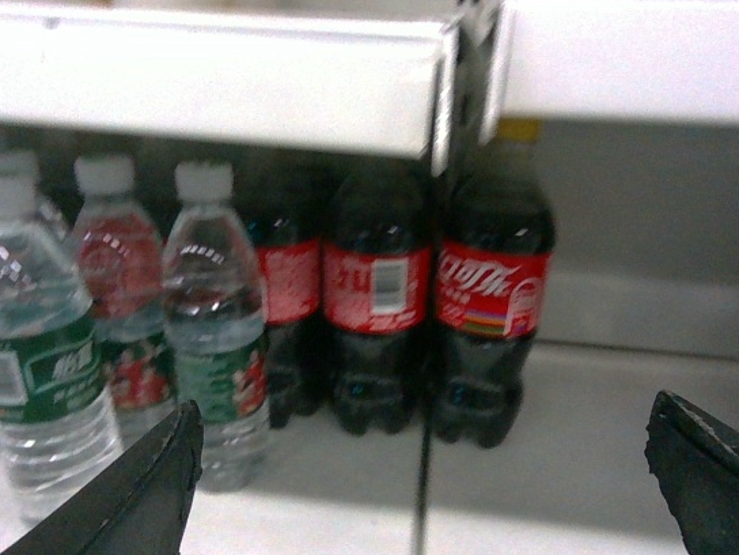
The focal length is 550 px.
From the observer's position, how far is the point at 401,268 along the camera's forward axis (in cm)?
36.2

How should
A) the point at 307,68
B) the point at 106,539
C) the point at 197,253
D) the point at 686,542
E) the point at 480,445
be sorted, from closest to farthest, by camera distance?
the point at 106,539, the point at 686,542, the point at 307,68, the point at 197,253, the point at 480,445

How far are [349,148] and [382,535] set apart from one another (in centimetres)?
28.1

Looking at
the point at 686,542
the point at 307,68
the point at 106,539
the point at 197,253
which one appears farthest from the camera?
the point at 197,253

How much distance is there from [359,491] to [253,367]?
118 millimetres

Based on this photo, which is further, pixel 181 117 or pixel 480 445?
pixel 480 445

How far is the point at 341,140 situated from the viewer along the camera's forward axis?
155 mm

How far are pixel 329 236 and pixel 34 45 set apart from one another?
0.729ft

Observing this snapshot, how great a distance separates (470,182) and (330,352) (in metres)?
0.16

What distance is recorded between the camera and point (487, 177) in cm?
35.8

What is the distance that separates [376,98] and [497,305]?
22.9cm

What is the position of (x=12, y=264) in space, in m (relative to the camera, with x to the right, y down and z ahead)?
(-0.181, -0.007, 0.272)

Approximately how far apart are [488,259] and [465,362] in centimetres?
8.1

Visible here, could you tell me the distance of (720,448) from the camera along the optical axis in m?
0.08

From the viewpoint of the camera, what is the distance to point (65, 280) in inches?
11.36

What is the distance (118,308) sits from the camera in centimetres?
33.2

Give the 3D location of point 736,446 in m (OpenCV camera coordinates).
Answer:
(0.054, 0.025, 0.079)

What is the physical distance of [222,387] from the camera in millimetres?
338

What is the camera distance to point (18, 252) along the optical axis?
0.27m

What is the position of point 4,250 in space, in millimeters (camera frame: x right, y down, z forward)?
(-185, -14, 271)

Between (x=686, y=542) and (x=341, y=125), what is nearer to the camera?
(x=686, y=542)

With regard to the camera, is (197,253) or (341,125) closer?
(341,125)

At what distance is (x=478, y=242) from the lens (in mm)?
343
